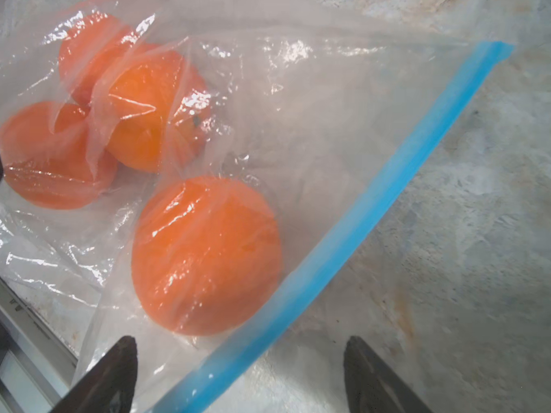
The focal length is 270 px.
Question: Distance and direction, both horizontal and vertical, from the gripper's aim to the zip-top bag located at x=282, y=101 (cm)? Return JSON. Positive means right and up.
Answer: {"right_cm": 3.0, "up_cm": 5.2}

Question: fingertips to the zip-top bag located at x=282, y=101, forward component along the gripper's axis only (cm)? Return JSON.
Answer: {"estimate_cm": 14.6}

